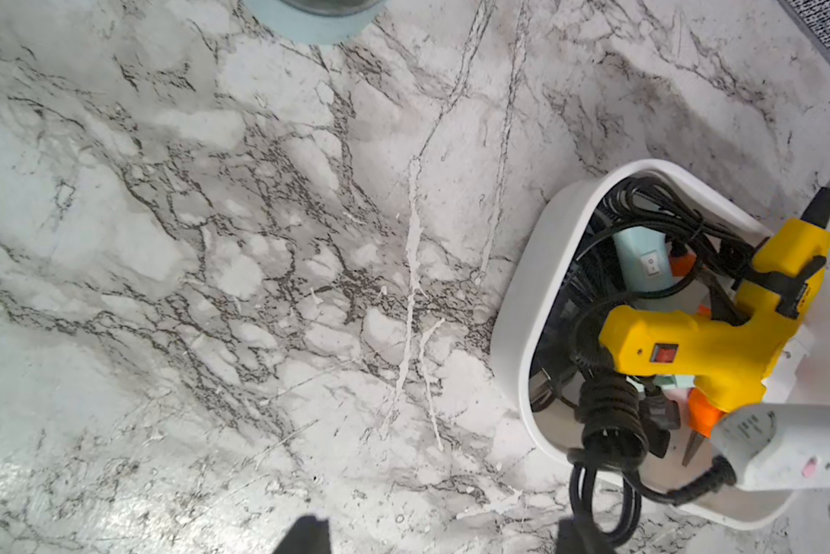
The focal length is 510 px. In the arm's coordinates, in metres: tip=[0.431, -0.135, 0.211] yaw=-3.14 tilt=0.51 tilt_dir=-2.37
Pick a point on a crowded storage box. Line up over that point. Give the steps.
Crowded storage box: at (512, 305)
Where the gripper would land: (299, 304)
Offset right in the picture ~ 0.121 m
Offset up in the picture ~ -0.007 m
Picture right, in the arm's axes = (cos(yaw), sin(yaw)) = (cos(-3.14), sin(-3.14)) = (-1.000, -0.002)
Picture up, in the arm's axes = (-sin(yaw), cos(yaw)) = (0.002, -1.000)
Move = offset right * picture right + offset up * picture up = 0.121 * (-1.000, -0.002) + (-0.007) * (0.002, -1.000) = (-0.121, 0.007) m
Goal = tip + move = (0.431, -0.135) + (-0.121, 0.007) = (0.310, -0.128) m
Distance to move = sqrt((-0.121)**2 + 0.007**2) = 0.121 m
Lined up to begin with (within 0.02 m)? 0.121 >= 0.02, so no
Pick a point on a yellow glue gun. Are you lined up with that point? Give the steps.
Yellow glue gun: at (707, 346)
Where the gripper would land: (299, 304)
Offset right in the picture ~ 0.185 m
Offset up in the picture ~ -0.014 m
Picture right, in the arm's axes = (cos(yaw), sin(yaw)) = (cos(-3.14), sin(-3.14)) = (-1.000, -0.002)
Picture up, in the arm's axes = (-sin(yaw), cos(yaw)) = (0.002, -1.000)
Move = offset right * picture right + offset up * picture up = 0.185 * (-1.000, -0.002) + (-0.014) * (0.002, -1.000) = (-0.185, 0.014) m
Goal = tip + move = (0.431, -0.135) + (-0.185, 0.014) = (0.246, -0.121) m
Distance to move = sqrt((-0.185)**2 + 0.014**2) = 0.186 m
Lined up (within 0.02 m)? 0.186 >= 0.02, so no
